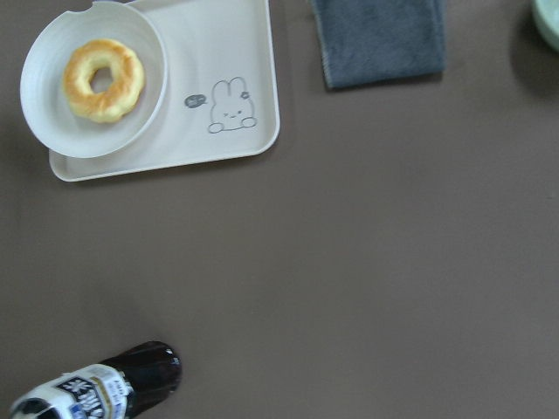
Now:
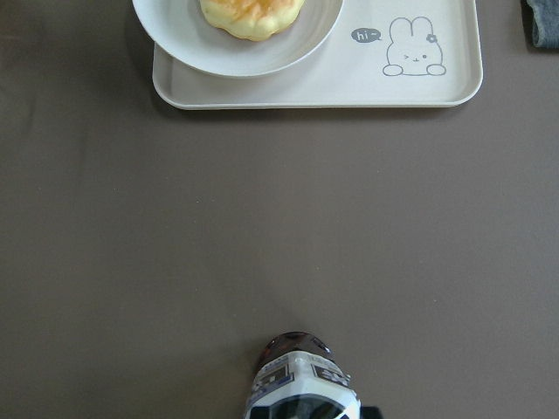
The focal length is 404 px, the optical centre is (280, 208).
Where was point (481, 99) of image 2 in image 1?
[287, 142]
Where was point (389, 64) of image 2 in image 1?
[212, 123]
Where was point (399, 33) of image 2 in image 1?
[220, 95]
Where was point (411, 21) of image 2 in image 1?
[229, 82]
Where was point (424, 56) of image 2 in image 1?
[240, 111]
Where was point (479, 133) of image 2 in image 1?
[284, 172]
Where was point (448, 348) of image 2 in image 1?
[260, 348]
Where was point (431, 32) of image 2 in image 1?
[244, 90]
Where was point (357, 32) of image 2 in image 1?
[189, 99]
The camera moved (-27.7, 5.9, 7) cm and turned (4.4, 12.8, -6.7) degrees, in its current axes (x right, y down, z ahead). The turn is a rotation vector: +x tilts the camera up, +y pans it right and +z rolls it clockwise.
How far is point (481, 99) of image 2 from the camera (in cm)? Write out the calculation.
Same point in image 1: (287, 142)
Lens distortion: small
Without the rotation = (287, 142) rotated by (-4.4, -12.8, 6.7) degrees = (202, 169)
Disparity in x = 202 - 481 = -279 px
Pixels from centre = 202 - 280 = -78 px
Depth = (focal length * move right - pixels from centre * move ahead) / disparity = (404 * (-27.7) - (-78) * 7) / (-279) = (-11190.8 - (-546)) / (-279) = -10644.8 / (-279) = 38.2 cm
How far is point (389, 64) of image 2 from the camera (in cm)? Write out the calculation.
Same point in image 1: (212, 123)
Lens distortion: small
Without the rotation = (212, 123) rotated by (-4.4, -12.8, 6.7) degrees = (125, 138)
Disparity in x = 125 - 389 = -264 px
Pixels from centre = 125 - 280 = -155 px
Depth = (focal length * move right - pixels from centre * move ahead) / disparity = (404 * (-27.7) - (-155) * 7) / (-264) = (-11190.8 - (-1085)) / (-264) = -10105.8 / (-264) = 38.3 cm
